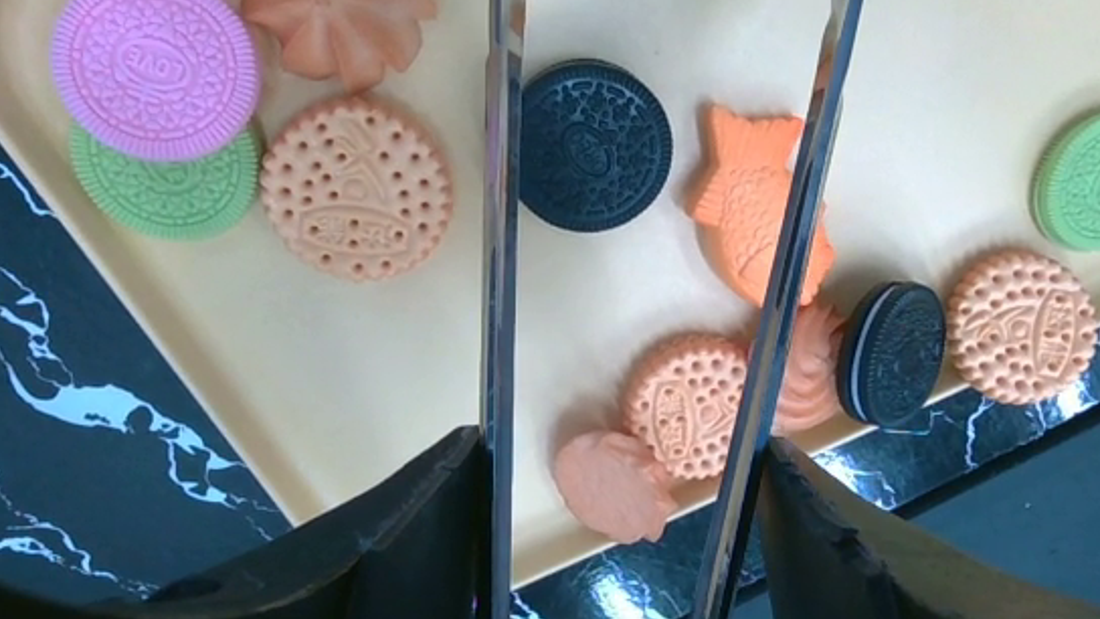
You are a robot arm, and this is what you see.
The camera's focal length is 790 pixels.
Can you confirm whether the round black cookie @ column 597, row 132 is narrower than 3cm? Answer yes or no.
no
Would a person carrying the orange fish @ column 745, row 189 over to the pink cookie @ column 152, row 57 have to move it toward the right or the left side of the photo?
left
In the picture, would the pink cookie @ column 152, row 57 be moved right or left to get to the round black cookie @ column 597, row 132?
right
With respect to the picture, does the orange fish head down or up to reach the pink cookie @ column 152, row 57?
up
